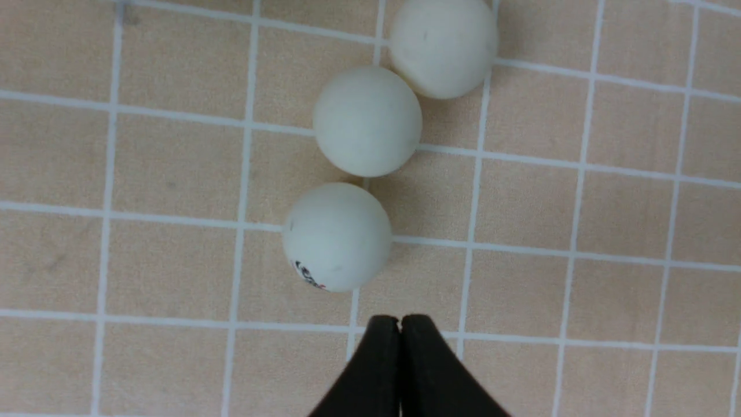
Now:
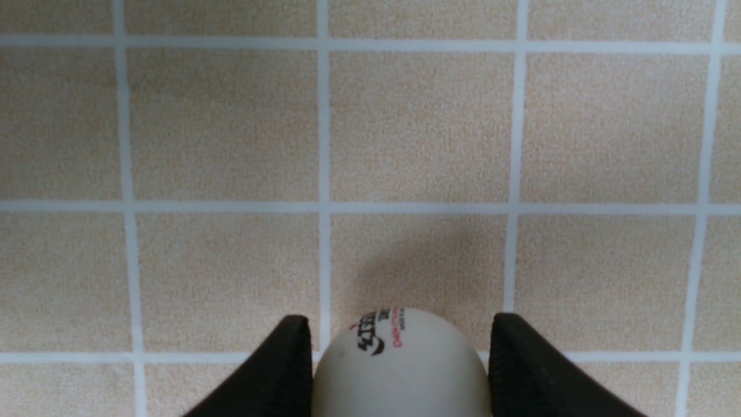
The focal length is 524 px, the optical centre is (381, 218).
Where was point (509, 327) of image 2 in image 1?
on the gripper
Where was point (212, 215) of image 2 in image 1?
out of view
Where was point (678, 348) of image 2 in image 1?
[589, 72]
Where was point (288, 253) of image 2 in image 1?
out of view
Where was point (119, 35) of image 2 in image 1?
out of view
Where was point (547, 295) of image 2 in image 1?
[517, 25]
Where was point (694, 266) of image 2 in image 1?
[599, 21]
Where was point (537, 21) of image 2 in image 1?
out of view
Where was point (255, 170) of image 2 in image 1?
out of view
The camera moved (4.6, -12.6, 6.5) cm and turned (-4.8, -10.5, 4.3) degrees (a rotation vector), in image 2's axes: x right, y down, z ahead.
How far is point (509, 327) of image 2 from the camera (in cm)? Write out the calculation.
Match in image 1: it moves with the camera, so can't triangulate
Depth ≈ 10.5 cm
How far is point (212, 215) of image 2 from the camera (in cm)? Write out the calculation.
Match in image 1: out of view, so can't triangulate
Depth ≈ 13.2 cm
